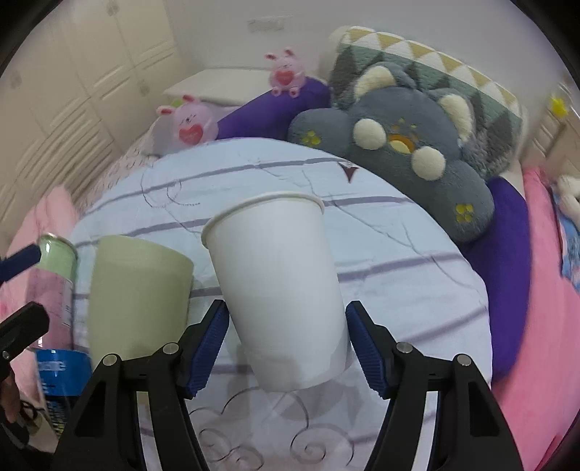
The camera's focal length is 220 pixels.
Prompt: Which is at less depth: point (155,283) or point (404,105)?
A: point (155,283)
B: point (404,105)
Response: A: point (155,283)

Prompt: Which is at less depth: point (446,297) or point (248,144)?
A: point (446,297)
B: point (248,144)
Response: A: point (446,297)

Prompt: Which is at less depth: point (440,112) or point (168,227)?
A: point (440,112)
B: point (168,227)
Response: B: point (168,227)

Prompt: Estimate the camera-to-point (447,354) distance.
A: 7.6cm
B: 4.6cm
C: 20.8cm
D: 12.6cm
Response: D: 12.6cm

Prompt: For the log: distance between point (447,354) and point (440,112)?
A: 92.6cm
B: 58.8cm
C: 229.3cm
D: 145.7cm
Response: B: 58.8cm

